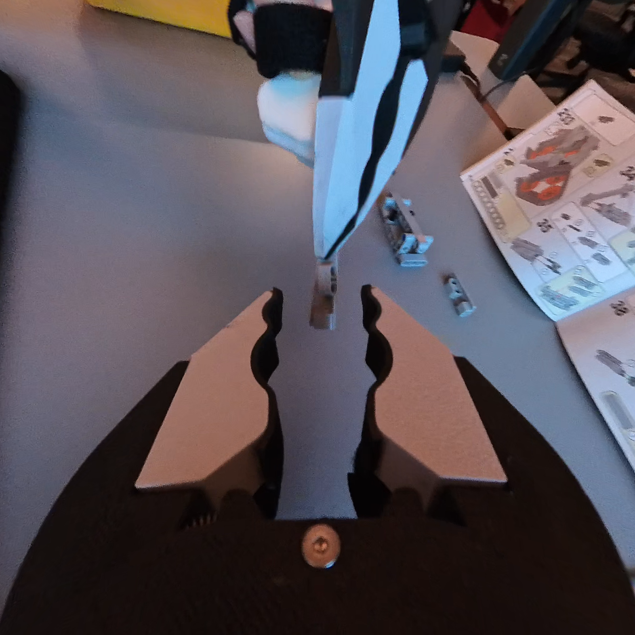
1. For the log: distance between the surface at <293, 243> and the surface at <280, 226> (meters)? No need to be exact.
approx 0.02 m
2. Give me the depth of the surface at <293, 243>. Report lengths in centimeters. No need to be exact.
About 25 cm from the camera.
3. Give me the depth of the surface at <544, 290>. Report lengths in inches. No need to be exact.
I'd say 10 in.
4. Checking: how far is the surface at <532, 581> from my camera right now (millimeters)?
Somewhere near 45 mm.
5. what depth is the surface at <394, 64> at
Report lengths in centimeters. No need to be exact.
Somewhere near 13 cm.
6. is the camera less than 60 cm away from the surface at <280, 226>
Yes.
